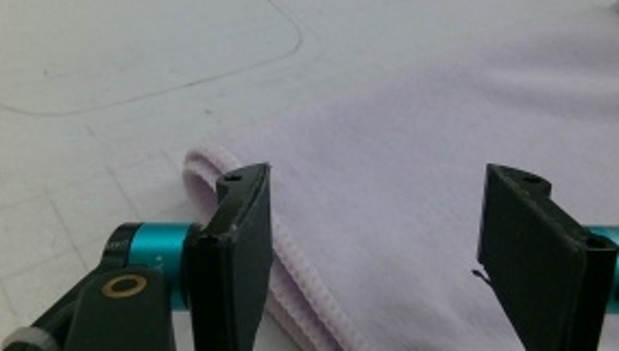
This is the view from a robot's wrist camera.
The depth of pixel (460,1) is 32.0 centimeters.
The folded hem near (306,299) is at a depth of 11.7 centimeters.
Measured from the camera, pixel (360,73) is 23.4 centimeters away.
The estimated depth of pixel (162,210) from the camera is 15.6 centimeters.
